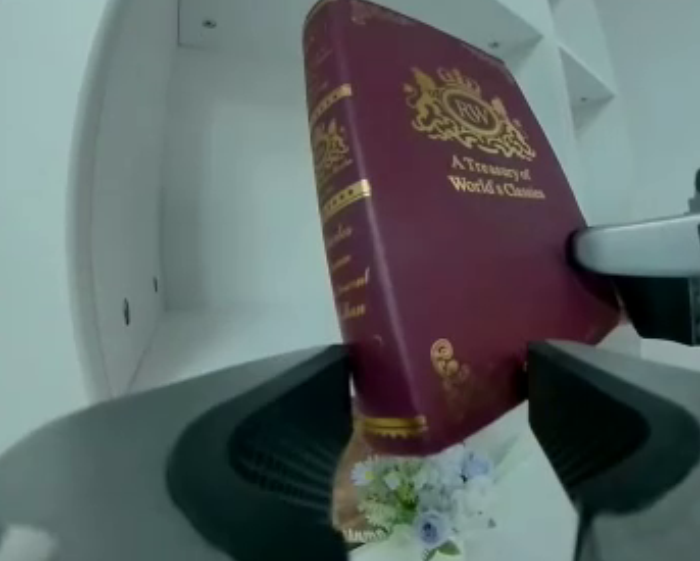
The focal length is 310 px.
Q1. Report the depth value at the point at [282, 105].
A1. About 35 centimeters

Q2. Is the point at [198, 258] further away from the camera than the point at [437, 327]?
A2. Yes

Q3. I need the actual distance from the point at [368, 202] to the point at [394, 309], not the on-screen one.
A3. About 3 centimeters

Q4. How far from the camera would you say the point at [341, 253] is?
A4. About 10 centimeters

Q5. Give the 3D distance separating the point at [198, 258] and the point at [358, 243].
A5. About 29 centimeters

Q6. Distance from camera to the point at [394, 309]: does it exceed 4 centimeters?
A6. Yes

